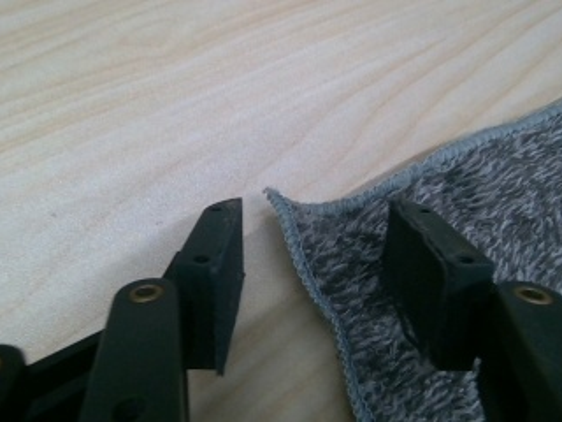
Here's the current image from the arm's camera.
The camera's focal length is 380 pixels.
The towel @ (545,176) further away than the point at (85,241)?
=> yes
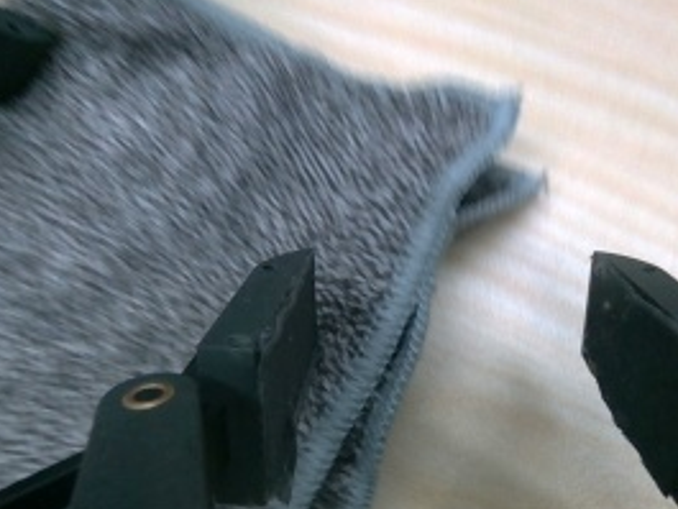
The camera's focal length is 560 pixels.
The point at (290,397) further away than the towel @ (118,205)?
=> no
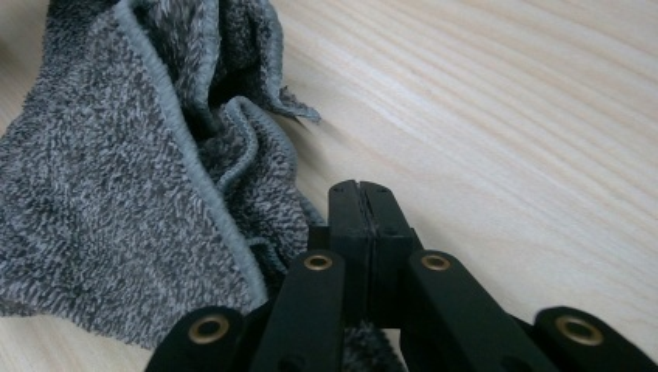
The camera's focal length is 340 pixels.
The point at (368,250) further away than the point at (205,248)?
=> no
